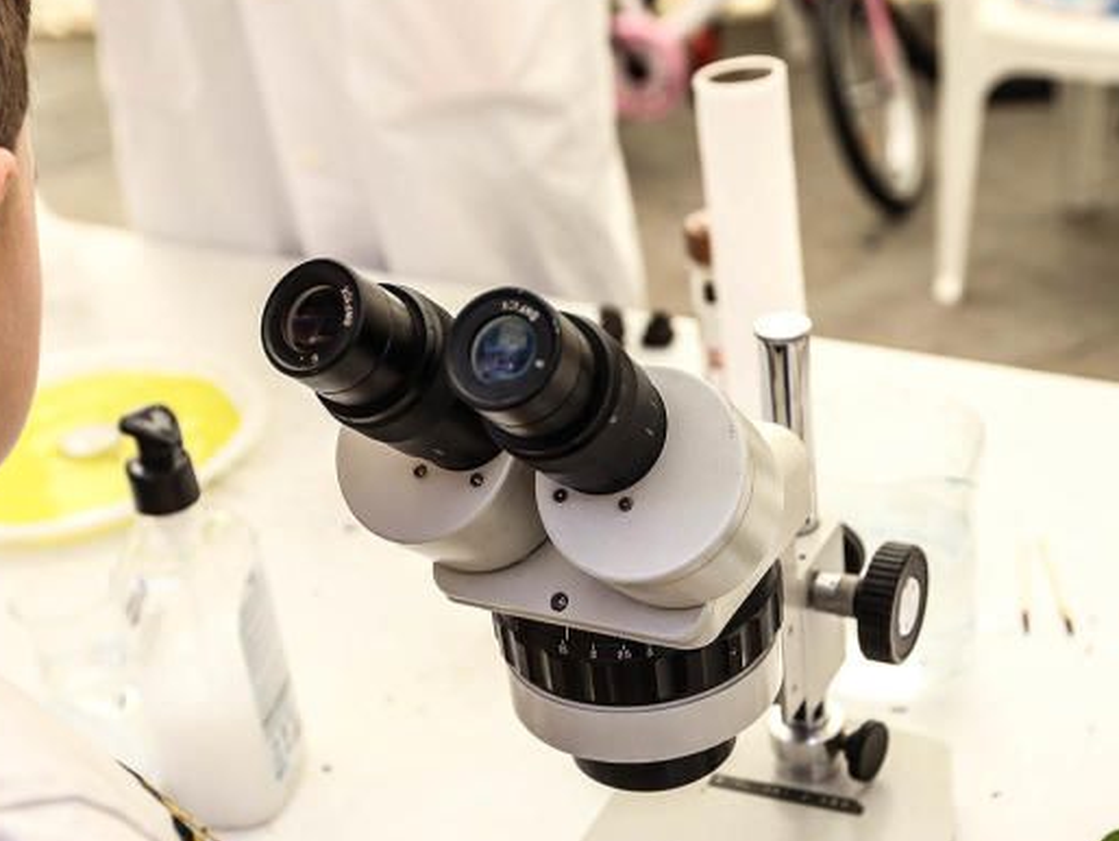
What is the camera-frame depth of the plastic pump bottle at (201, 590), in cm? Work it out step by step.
Edge pixels: (145, 404), (241, 830)
Actual size across the view ≈ 24.7 cm
Apparent size = √((241 - 145)² + (830 - 404)²) = 437 px
Focal length ≈ 1700 px
Distance = focal length × actual size / apparent size = 1700 × 24.7 / 437 = 96.1 cm
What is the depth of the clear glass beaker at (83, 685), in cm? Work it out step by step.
Edge pixels: (61, 581), (138, 773)
Actual size across the view ≈ 13.1 cm
Apparent size = √((138 - 61)² + (773 - 581)²) = 207 px
Distance = focal length × actual size / apparent size = 1700 × 13.1 / 207 = 107.6 cm
